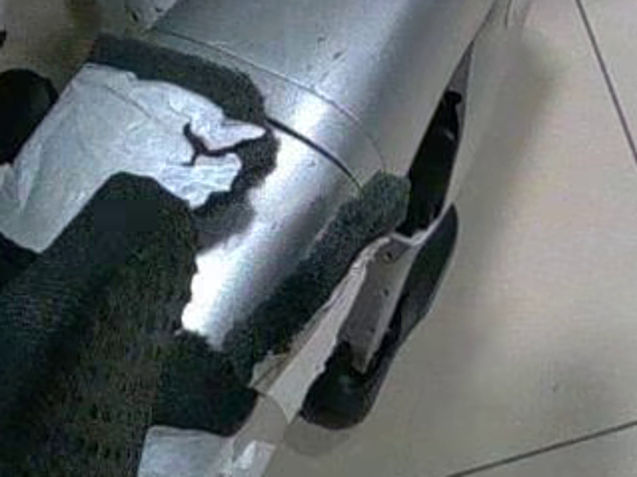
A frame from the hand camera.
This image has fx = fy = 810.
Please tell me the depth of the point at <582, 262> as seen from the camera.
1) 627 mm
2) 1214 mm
1
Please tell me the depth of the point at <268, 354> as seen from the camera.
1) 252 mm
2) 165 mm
2
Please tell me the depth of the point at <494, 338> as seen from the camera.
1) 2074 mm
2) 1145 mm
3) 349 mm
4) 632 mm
4
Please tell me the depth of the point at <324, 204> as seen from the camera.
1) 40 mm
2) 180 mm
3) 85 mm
2
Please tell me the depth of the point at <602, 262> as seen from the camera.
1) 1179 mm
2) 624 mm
2
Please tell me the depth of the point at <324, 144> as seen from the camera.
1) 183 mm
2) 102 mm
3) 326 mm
1
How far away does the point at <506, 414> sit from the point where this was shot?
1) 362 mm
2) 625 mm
2
